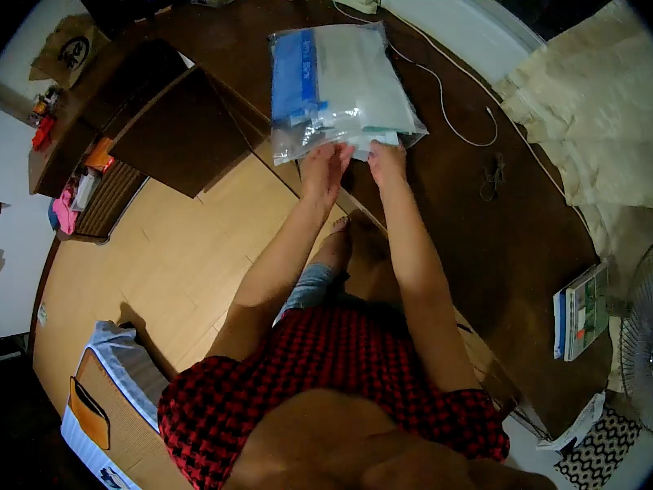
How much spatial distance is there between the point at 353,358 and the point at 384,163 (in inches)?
12.37

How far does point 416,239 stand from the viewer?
37.2 centimetres

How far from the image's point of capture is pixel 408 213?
0.382 m

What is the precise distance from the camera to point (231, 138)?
938mm

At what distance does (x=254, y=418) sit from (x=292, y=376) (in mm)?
73

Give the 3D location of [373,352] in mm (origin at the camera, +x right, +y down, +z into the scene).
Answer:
(60, 137, 298)

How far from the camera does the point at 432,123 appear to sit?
479mm

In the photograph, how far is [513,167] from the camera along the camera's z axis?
589mm

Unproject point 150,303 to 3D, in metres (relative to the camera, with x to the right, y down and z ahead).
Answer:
(-1.031, 0.330, 1.178)

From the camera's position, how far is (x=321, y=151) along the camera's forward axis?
0.405m

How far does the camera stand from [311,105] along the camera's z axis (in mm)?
425

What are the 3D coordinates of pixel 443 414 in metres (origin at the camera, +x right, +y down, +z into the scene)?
(0.115, 0.167, 0.187)

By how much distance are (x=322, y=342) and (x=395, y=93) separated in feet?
1.505

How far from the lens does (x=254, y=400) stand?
0.651 feet

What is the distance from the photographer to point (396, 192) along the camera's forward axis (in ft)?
1.289

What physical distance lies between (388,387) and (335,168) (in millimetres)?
343
